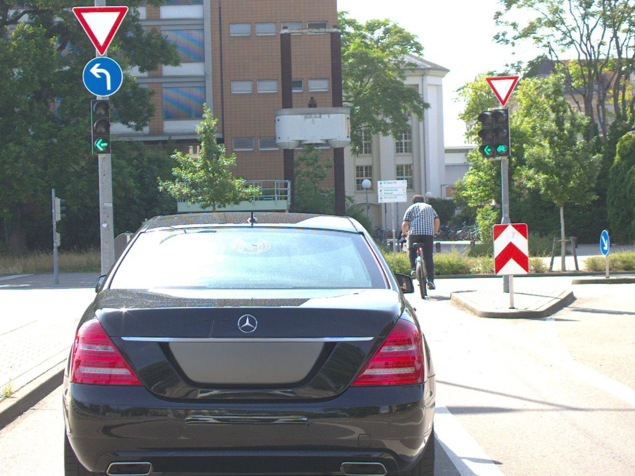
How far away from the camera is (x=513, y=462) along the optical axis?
8.49 metres

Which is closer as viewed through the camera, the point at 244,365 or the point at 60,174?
the point at 244,365

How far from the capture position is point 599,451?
29.2 ft

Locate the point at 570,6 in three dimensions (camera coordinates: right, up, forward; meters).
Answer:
(14.22, 12.89, 76.60)

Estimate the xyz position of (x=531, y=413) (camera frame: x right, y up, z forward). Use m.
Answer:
(1.66, -1.35, 10.60)

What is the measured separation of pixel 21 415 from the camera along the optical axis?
32.3 ft

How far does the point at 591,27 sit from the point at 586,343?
63.5 meters

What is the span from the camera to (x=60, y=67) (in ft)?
193

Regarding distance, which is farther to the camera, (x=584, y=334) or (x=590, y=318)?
(x=590, y=318)

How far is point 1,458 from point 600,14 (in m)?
73.4

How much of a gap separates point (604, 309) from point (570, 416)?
1146 centimetres

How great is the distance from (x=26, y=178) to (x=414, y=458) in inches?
2095

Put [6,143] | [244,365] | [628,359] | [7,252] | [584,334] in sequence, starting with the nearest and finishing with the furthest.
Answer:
1. [244,365]
2. [628,359]
3. [584,334]
4. [6,143]
5. [7,252]

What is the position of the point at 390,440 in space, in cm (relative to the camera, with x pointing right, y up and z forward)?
(32, -88, 596)

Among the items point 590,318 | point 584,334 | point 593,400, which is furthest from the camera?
point 590,318

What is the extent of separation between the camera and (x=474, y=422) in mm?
10098

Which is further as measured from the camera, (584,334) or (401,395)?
(584,334)

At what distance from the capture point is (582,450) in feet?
29.3

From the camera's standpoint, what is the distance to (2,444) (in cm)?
895

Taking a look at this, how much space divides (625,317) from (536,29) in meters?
58.7

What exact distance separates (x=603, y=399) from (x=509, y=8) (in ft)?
217

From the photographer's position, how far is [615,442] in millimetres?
9188

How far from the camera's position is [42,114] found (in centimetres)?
5941
